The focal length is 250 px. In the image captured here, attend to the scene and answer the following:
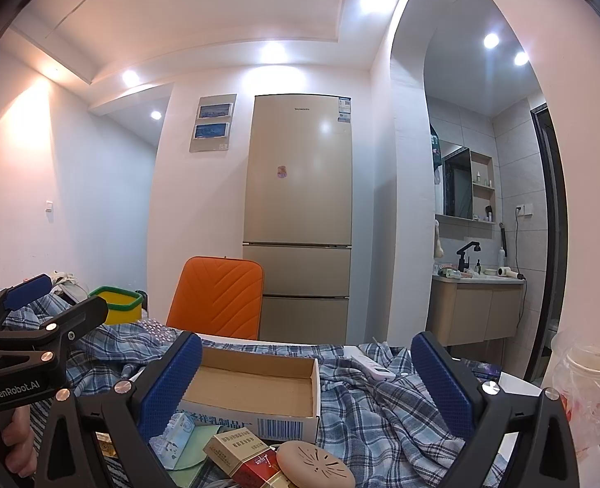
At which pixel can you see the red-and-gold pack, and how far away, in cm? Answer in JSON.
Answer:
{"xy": [252, 464], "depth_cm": 14.0}

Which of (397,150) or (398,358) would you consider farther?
(397,150)

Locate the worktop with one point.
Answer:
[513,383]

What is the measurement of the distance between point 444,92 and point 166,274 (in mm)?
2700

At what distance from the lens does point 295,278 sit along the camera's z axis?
1.190 metres

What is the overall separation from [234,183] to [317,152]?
0.752 m

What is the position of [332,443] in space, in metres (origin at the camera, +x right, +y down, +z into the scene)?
(0.037, 0.233, 0.227)

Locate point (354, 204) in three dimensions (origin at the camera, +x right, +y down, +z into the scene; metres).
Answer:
(0.376, -0.279, 1.712)

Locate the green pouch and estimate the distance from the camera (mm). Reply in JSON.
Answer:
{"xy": [190, 456], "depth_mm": 163}

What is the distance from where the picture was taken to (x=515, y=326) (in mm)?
1227

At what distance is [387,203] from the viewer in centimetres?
142.6

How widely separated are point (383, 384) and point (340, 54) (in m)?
2.112

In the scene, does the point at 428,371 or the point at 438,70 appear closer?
the point at 428,371

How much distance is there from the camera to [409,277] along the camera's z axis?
125.1cm

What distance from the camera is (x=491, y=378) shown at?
0.305m

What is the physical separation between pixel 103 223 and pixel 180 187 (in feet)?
5.425

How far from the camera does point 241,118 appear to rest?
1.719 metres

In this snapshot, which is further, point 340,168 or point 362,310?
point 362,310

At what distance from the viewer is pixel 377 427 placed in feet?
0.825

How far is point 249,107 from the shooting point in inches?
67.68
